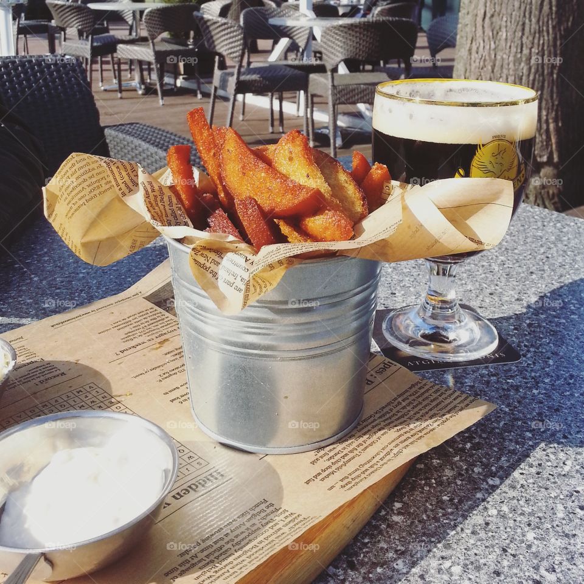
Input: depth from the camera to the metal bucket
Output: about 44.5cm
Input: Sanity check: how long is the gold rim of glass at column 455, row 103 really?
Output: about 9.2cm
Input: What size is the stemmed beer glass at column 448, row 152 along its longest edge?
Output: about 16.9cm
